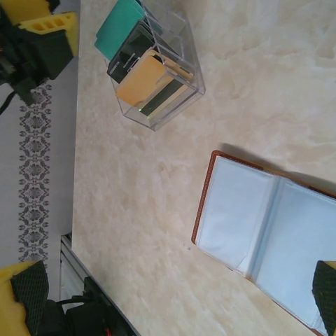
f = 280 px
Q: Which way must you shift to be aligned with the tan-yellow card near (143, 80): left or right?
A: left
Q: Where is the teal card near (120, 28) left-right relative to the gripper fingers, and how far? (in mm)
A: left: 67 millimetres
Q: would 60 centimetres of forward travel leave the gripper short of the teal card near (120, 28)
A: no
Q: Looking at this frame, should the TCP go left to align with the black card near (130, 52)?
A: yes
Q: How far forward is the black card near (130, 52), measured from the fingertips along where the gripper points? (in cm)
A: 27 centimetres
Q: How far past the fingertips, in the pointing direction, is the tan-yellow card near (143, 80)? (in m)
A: 0.25 metres
